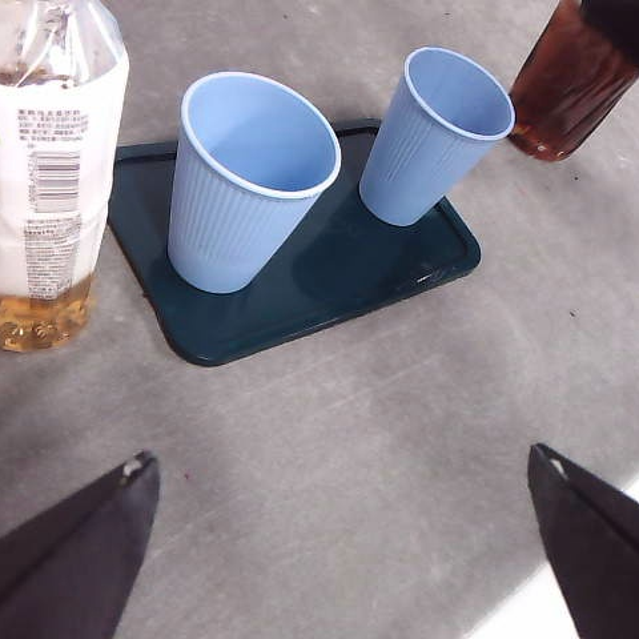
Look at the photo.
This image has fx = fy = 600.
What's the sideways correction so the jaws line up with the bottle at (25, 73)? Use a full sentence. Lining my fingers up with the bottle at (25, 73) takes a sideways move of 4.0 inches to the left.
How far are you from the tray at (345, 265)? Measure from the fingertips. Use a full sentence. The gap between the jaw tips and the tray at (345, 265) is about 12.4 inches.
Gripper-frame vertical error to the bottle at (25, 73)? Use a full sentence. On the wrist cam picture, the bottle at (25, 73) is away from where the fingers aim, vertically, by 3.0 inches up.
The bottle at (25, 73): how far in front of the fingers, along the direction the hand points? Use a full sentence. Counting only the direction the gripper points, the bottle at (25, 73) is ahead of the jaw tips by 3.9 inches.
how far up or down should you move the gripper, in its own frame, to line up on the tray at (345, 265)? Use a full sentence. For the arm to point straight at the tray at (345, 265), its up/down shift in the gripper's frame is 1.7 inches down.
